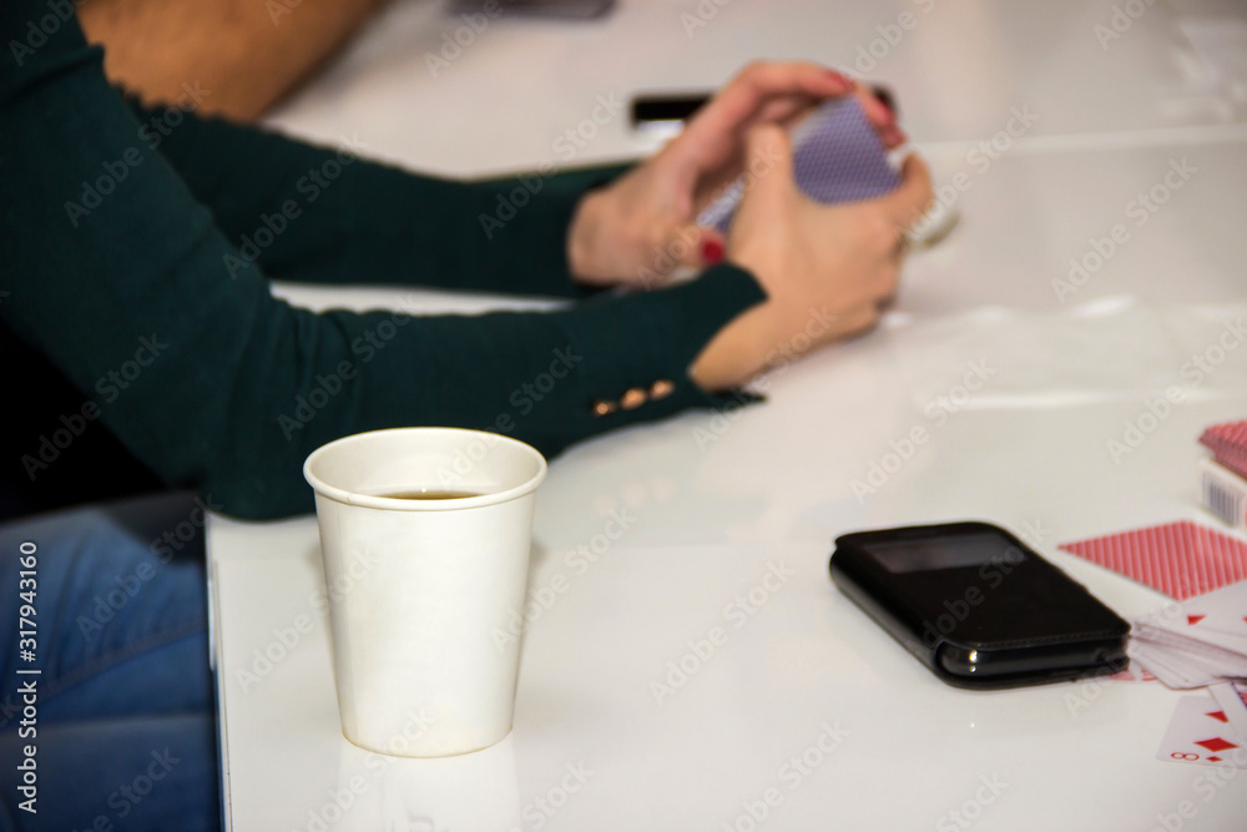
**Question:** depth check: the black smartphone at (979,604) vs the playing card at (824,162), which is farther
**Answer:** The playing card.

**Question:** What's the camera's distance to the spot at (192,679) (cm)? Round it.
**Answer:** 76 cm.

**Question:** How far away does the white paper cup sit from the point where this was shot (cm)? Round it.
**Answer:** 54 cm.

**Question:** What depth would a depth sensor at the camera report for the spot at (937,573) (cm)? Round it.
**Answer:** 61 cm.

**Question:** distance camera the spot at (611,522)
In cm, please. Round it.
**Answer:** 67 cm.

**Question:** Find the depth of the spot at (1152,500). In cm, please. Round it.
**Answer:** 68 cm.

